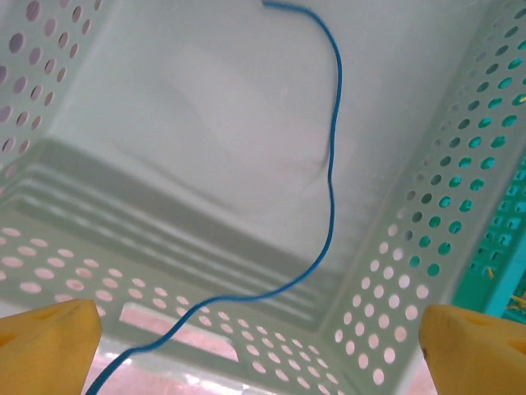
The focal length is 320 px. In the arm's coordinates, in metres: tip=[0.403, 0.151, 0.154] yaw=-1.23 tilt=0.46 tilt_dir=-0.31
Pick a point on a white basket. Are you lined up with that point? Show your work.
White basket: at (165, 129)
Where the gripper would land: (202, 231)
Offset right in the image ≈ -0.024 m
Offset up in the image ≈ 0.069 m
Image right, in the arm's axes = (cos(yaw), sin(yaw)) = (cos(-1.23), sin(-1.23)) = (0.334, -0.942)
Image up, in the arm's axes = (-sin(yaw), cos(yaw)) = (0.942, 0.334)
Move = offset right × image right + offset up × image up = -0.024 × (0.334, -0.942) + 0.069 × (0.942, 0.334) = (0.057, 0.046) m
Target = tip + move = (0.403, 0.151) + (0.057, 0.046) = (0.460, 0.197) m
Length of the move = √(0.057² + 0.046²) = 0.073 m
Lined up (within 0.02 m)? 0.073 ≥ 0.02, so no
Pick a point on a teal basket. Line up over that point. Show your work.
Teal basket: at (491, 288)
Where the gripper would land: (202, 231)
Offset right in the image ≈ 0.133 m
Offset up in the image ≈ -0.016 m
Image right, in the arm's axes = (cos(yaw), sin(yaw)) = (cos(-1.23), sin(-1.23)) = (0.334, -0.942)
Image up, in the arm's axes = (-sin(yaw), cos(yaw)) = (0.942, 0.334)
Move = offset right × image right + offset up × image up = 0.133 × (0.334, -0.942) + (-0.016) × (0.942, 0.334) = (0.029, -0.131) m
Target = tip + move = (0.403, 0.151) + (0.029, -0.131) = (0.432, 0.020) m
Length of the move = √(0.029² + (-0.131)²) = 0.134 m
Lined up to begin with (within 0.02 m)? 0.134 ≥ 0.02, so no
